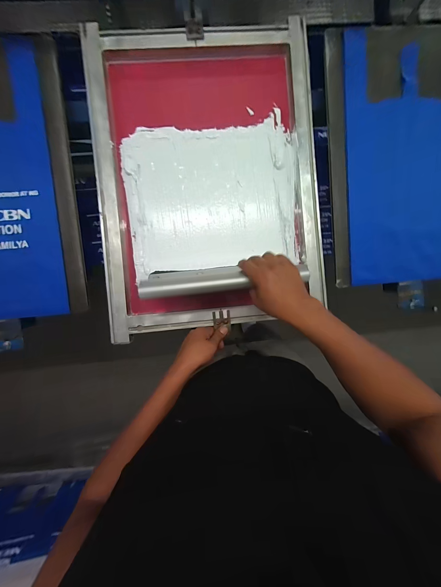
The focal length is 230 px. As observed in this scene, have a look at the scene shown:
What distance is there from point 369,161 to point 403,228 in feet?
0.66

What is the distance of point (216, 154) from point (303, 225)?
0.833 feet

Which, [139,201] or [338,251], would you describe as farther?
[338,251]

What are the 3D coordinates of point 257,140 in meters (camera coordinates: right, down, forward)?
(0.083, -0.348, 0.525)

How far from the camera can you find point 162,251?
519 millimetres

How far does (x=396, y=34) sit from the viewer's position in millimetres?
554

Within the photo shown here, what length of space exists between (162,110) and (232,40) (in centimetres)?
21.5

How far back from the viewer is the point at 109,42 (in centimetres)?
48.7

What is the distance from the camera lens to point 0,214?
518mm

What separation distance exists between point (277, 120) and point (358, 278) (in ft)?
1.58

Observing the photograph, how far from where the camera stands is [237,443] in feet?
1.25

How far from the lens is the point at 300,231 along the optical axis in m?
0.54

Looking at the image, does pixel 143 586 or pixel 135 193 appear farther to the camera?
pixel 135 193

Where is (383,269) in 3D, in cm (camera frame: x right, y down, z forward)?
(45.3, -6.8, 64.1)

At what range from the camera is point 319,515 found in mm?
333

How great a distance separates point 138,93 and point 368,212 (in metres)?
0.65

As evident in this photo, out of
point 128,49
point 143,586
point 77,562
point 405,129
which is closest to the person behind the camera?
point 77,562

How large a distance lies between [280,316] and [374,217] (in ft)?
1.66

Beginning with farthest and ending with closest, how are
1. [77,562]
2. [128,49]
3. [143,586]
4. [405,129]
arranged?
[405,129]
[128,49]
[143,586]
[77,562]

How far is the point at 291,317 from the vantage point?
350 millimetres

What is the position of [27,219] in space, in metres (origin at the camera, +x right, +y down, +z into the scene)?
(-0.440, -0.170, 0.526)

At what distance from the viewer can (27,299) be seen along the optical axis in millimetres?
564

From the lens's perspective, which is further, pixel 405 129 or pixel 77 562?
pixel 405 129
